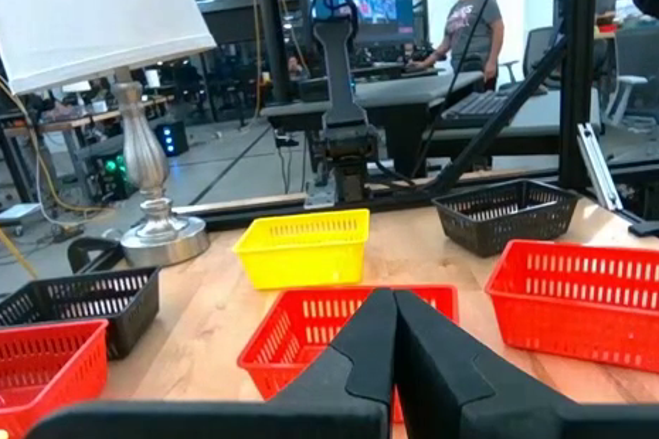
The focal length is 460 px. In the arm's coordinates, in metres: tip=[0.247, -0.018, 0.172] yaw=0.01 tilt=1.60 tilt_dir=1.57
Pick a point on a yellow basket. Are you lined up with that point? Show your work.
Yellow basket: at (298, 251)
Where the gripper would land, going straight down: below the image
Gap right in the image ≈ -0.079 m
Gap up in the image ≈ 0.376 m
Image right, in the arm's axes = (cos(yaw), sin(yaw)) = (cos(0.01), sin(0.01)) = (1.000, 0.010)
Image up, in the arm's axes = (-sin(yaw), cos(yaw)) = (-0.010, 1.000)
Move = gap right × image right + gap up × image up = -0.079 × (1.000, 0.010) + 0.376 × (-0.010, 1.000) = (-0.083, 0.375) m
Target = tip + move = (0.247, -0.018) + (-0.083, 0.375) = (0.164, 0.357) m
Distance to move = √((-0.083)² + 0.375²) = 0.384 m
Lined up (within 0.02 m)? 0.384 ≥ 0.02, so no
